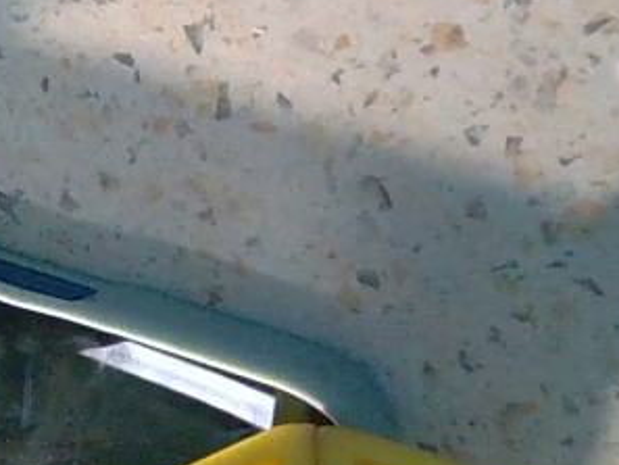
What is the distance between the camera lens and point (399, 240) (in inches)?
3.77

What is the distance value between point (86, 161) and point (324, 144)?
0.110ft

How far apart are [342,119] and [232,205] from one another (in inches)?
0.72

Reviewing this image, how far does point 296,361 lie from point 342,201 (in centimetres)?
2.0

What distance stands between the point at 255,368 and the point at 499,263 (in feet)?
0.10

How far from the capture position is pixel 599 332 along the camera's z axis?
3.57 inches

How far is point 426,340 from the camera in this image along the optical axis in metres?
0.10

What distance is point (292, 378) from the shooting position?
9.8 cm

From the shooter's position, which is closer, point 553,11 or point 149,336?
point 553,11

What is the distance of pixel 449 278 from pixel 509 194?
0.01 meters

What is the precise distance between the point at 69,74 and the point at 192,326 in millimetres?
36

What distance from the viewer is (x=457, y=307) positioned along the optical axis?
0.10m

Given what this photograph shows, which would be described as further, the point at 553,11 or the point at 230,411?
the point at 230,411

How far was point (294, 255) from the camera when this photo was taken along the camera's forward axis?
0.331 feet

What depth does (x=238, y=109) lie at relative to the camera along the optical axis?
9.9cm

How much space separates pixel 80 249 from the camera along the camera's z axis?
0.11 meters

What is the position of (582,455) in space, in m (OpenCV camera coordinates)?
(0.031, 0.025, 0.095)

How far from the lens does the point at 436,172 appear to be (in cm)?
9.2

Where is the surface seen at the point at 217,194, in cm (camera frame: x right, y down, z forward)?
(-1.1, -0.5, 10.2)

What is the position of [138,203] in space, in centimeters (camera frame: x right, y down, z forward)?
(-2.2, -0.4, 10.7)
